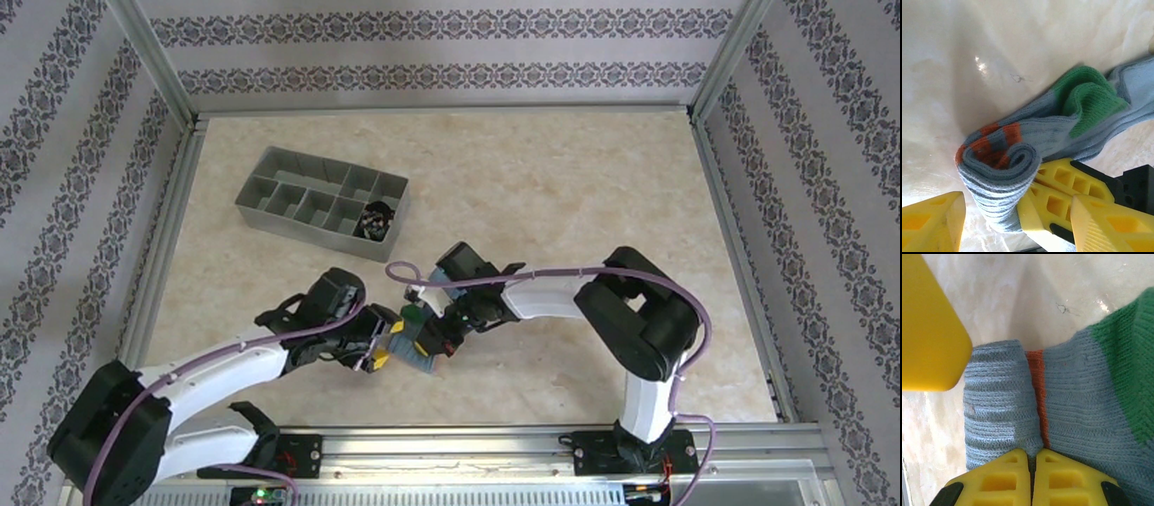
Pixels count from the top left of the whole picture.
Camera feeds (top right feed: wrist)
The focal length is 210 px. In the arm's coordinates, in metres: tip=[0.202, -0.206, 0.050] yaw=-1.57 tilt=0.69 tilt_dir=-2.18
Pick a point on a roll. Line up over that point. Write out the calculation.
Roll: at (999, 173)
Where the gripper would land: (992, 166)
Error right in the image ≈ -0.002 m
Error up in the image ≈ 0.010 m, ignoring height (the point only appears below the landing spot because of the viewpoint)
Image right, in the arm's axes = (cos(yaw), sin(yaw)) = (cos(-1.57), sin(-1.57)) = (0.001, -1.000)
Image up, in the arm's axes = (-sin(yaw), cos(yaw)) = (1.000, 0.001)
Move = error right × image right + error up × image up = -0.002 × (0.001, -1.000) + 0.010 × (1.000, 0.001) = (0.010, 0.002) m
Goal = tip + move = (0.202, -0.206) + (0.010, 0.002) = (0.212, -0.204) m
Length of the move = √(0.010² + 0.002²) = 0.010 m
Already lined up (within 0.02 m)? 0.010 < 0.02, so yes
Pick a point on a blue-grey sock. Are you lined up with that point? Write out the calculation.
Blue-grey sock: at (1083, 113)
Where the gripper would land: (992, 166)
Error right in the image ≈ 0.061 m
Error up in the image ≈ 0.008 m
Image right, in the arm's axes = (cos(yaw), sin(yaw)) = (cos(-1.57), sin(-1.57)) = (0.001, -1.000)
Image up, in the arm's axes = (-sin(yaw), cos(yaw)) = (1.000, 0.001)
Move = error right × image right + error up × image up = 0.061 × (0.001, -1.000) + 0.008 × (1.000, 0.001) = (0.008, -0.061) m
Goal = tip + move = (0.202, -0.206) + (0.008, -0.061) = (0.210, -0.267) m
Length of the move = √(0.008² + (-0.061)²) = 0.062 m
Lined up (within 0.02 m)? 0.062 ≥ 0.02, so no
